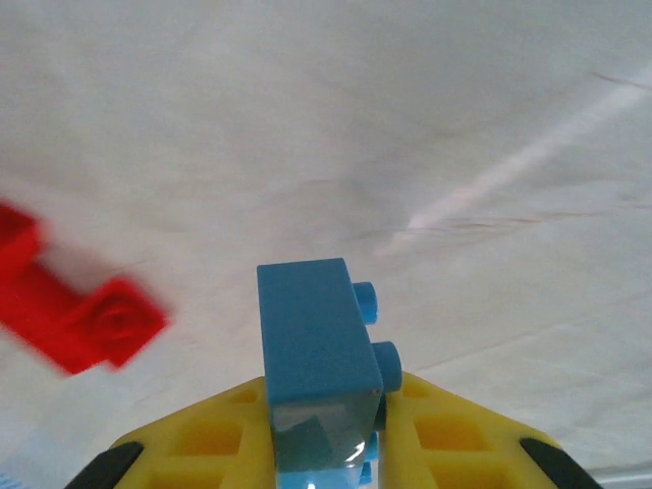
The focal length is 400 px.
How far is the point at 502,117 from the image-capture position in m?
0.10

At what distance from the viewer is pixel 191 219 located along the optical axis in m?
0.15

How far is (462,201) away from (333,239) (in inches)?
1.72

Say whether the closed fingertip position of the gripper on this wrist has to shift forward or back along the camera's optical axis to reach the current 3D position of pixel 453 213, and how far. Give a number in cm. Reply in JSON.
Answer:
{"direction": "forward", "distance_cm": 2.7}

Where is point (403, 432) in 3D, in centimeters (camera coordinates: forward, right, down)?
(6.5, 1.3, 3.0)

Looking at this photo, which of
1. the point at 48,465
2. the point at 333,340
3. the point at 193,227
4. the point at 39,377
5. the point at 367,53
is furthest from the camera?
the point at 48,465

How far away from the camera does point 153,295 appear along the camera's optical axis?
18.5cm

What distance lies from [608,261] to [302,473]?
0.343 feet

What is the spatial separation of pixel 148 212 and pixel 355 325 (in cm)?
11.3

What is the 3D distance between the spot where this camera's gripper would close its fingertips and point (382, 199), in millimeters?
61

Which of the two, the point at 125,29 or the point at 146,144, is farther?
the point at 146,144

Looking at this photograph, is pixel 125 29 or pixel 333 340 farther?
pixel 125 29

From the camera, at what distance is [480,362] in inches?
6.13

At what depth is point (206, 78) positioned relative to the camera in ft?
0.38

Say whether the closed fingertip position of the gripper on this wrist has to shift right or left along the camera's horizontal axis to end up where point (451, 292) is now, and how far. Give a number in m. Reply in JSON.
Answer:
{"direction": "right", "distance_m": 0.044}

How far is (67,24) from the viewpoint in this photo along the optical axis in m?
0.12

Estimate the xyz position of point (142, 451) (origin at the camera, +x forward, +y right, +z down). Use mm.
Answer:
(60, -27, 31)

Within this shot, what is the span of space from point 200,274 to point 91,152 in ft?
0.20

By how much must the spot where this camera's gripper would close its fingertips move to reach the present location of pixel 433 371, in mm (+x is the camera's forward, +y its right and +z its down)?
(73, 45, 17)

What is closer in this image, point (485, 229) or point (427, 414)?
point (427, 414)

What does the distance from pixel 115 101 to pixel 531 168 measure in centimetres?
12.6

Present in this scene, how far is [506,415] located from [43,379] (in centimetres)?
29.9

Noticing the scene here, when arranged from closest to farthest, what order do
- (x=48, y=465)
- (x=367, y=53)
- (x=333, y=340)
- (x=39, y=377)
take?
(x=333, y=340) < (x=367, y=53) < (x=39, y=377) < (x=48, y=465)

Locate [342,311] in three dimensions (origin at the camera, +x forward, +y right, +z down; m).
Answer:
(0.073, 0.004, 0.012)

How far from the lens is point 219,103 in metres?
0.12

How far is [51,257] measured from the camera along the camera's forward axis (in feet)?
0.61

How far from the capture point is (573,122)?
97 mm
